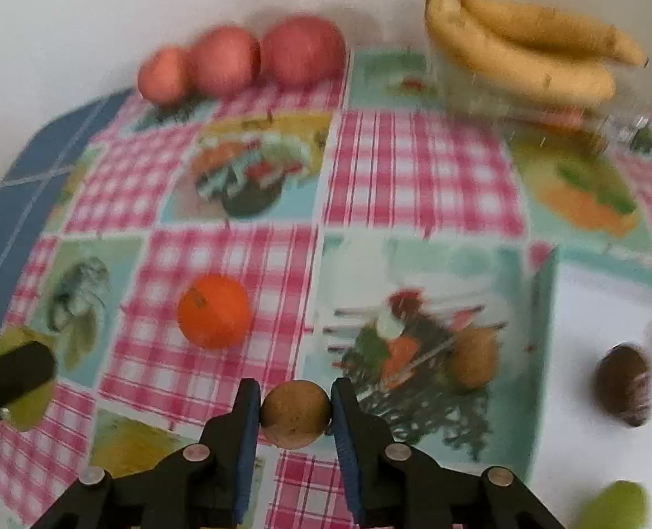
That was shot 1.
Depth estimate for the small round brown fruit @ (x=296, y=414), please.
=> The range from the camera to the small round brown fruit @ (x=296, y=414) is 10.5 cm.
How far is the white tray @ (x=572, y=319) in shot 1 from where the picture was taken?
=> From where the picture was taken, the white tray @ (x=572, y=319) in shot 1 is about 14.7 cm away.
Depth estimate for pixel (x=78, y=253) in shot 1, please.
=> The camera sees pixel (x=78, y=253) in shot 1 at a depth of 23.1 cm.
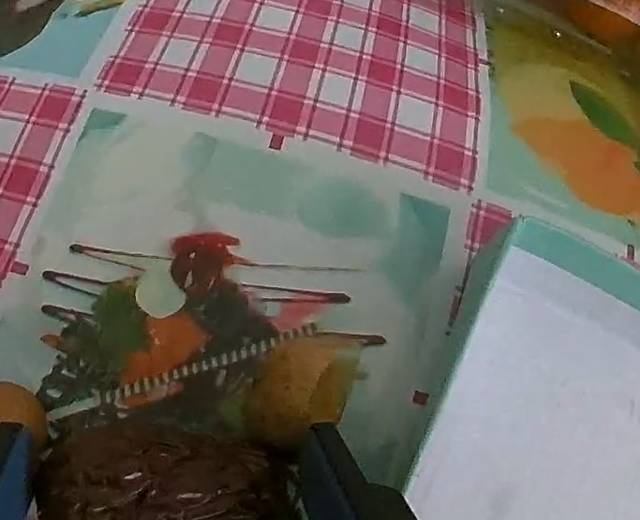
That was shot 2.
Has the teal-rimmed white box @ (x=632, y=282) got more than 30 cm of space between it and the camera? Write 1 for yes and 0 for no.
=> 0
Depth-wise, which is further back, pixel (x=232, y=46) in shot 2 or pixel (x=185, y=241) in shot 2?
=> Given pixel (x=232, y=46) in shot 2 and pixel (x=185, y=241) in shot 2, the farther one from the lens is pixel (x=232, y=46) in shot 2.
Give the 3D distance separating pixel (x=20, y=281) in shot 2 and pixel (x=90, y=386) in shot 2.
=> The estimated distance from pixel (x=90, y=386) in shot 2 to pixel (x=20, y=281) in shot 2 is 3.7 cm.
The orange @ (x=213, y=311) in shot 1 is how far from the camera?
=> From the lens, the orange @ (x=213, y=311) in shot 1 is about 15.3 cm away.
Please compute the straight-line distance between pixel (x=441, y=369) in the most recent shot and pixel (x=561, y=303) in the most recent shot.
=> The distance separating pixel (x=441, y=369) in the most recent shot and pixel (x=561, y=303) in the most recent shot is roughly 4.2 cm.
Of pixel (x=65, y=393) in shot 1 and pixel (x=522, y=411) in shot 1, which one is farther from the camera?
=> Of the pair pixel (x=522, y=411) in shot 1 and pixel (x=65, y=393) in shot 1, the one farther out is pixel (x=65, y=393) in shot 1.
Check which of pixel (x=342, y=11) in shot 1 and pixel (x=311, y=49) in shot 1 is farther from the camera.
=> From the camera's viewpoint, the farther of pixel (x=342, y=11) in shot 1 and pixel (x=311, y=49) in shot 1 is pixel (x=342, y=11) in shot 1.
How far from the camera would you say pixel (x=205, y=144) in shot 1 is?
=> As far as I can tell, pixel (x=205, y=144) in shot 1 is 26.2 cm from the camera.
